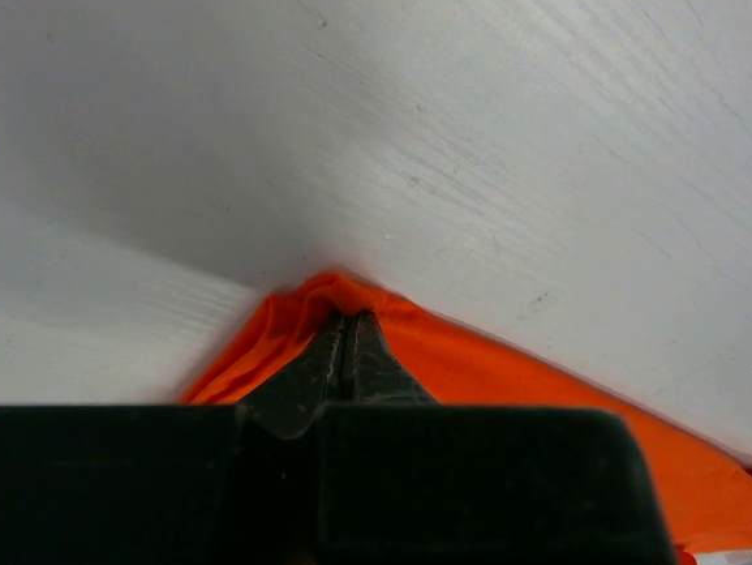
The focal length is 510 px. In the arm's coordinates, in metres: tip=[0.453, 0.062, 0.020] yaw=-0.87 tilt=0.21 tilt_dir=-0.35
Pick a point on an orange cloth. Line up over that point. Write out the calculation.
Orange cloth: at (723, 506)
Going straight down, the gripper lands at: (350, 312)
Offset right in the picture ≈ 0.245 m
Offset up in the picture ≈ -0.243 m
Picture right, in the arm's axes = (cos(yaw), sin(yaw)) = (cos(-0.87), sin(-0.87)) = (0.645, -0.764)
Picture up, in the arm's axes = (-sin(yaw), cos(yaw)) = (0.764, 0.645)
Move = offset right * picture right + offset up * picture up = 0.245 * (0.645, -0.764) + (-0.243) * (0.764, 0.645) = (-0.028, -0.344) m
Goal = tip + move = (0.453, 0.062) + (-0.028, -0.344) = (0.425, -0.282) m
Length of the move = sqrt((-0.028)^2 + (-0.344)^2) = 0.345 m
Lined up before moving (within 0.02 m)? 0.345 >= 0.02, so no
